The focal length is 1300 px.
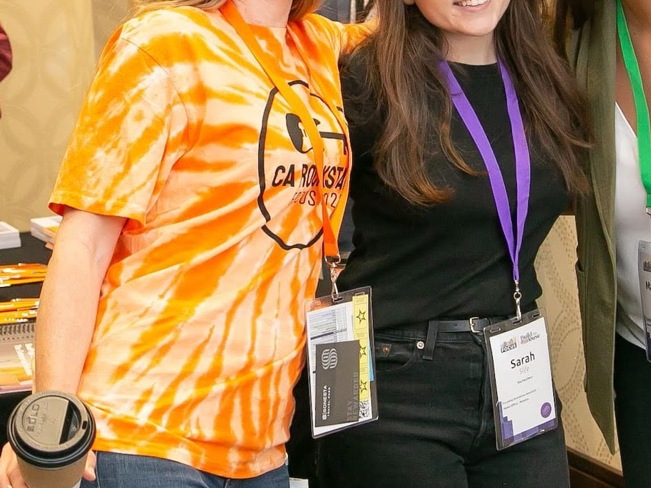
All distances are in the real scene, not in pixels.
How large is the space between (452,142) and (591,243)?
0.93 ft

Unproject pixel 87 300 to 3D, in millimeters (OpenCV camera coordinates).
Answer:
(-277, 65, 1519)

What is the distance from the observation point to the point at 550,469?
189 cm

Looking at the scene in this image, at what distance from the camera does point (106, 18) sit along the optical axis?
6.42 metres

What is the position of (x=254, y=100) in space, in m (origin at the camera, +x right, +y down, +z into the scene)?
(-0.09, -0.17, 1.56)

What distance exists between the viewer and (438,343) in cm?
181

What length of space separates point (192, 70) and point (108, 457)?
46cm

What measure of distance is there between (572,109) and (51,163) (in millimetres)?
5326

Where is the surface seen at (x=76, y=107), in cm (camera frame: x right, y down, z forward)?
(-132, -73, 689)

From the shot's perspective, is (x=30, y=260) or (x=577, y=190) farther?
(x=30, y=260)

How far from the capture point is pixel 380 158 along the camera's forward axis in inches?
70.8

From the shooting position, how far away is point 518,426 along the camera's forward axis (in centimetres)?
184

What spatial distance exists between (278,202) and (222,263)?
102 millimetres

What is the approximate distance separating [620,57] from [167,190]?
0.75 metres

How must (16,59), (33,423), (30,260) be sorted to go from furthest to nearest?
(16,59) > (30,260) > (33,423)

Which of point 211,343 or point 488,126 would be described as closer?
point 211,343

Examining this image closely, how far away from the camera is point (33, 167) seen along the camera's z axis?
6983 mm

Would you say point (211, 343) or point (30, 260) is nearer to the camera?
point (211, 343)

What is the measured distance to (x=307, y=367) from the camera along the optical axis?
1676mm

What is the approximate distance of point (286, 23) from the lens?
172cm

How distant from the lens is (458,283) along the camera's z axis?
1.83 metres

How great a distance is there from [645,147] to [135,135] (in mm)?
756

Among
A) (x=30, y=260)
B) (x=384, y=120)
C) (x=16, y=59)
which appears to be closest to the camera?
(x=384, y=120)
